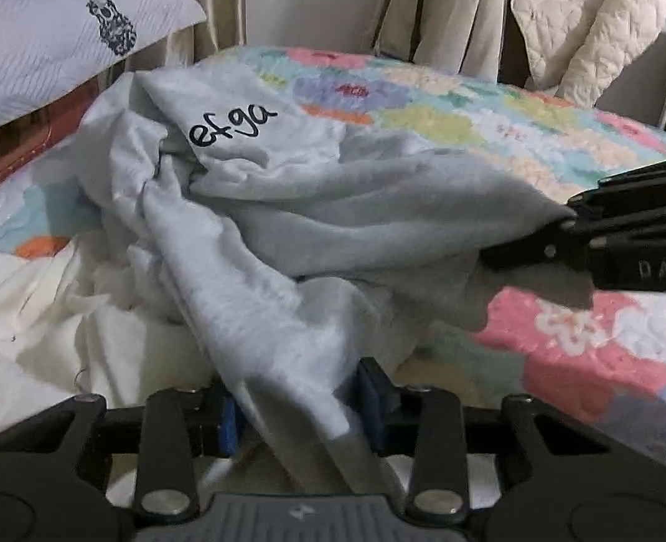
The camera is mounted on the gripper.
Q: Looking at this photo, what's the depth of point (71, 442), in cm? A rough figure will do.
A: 7 cm
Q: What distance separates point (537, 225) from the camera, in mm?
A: 164 mm
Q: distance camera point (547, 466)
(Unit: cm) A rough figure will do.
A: 7 cm
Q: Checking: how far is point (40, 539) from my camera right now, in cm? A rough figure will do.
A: 5 cm
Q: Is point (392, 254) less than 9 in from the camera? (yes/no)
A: yes
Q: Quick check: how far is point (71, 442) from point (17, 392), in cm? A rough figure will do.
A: 6 cm
